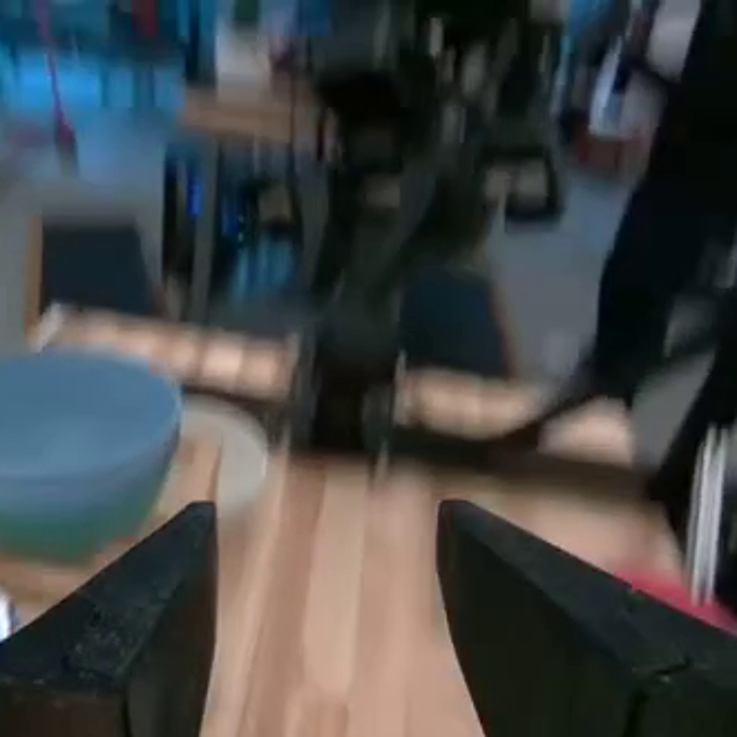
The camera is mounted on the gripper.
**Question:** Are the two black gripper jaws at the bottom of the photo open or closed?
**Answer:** Open

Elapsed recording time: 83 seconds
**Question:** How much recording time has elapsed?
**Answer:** The elapsed recording time is 83 seconds.

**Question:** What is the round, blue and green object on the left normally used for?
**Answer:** It is a bowl, normally used for holding or serving food.

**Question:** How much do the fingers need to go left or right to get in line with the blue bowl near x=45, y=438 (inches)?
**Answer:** left 5.7 inches

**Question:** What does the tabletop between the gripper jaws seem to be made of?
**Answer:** Wood

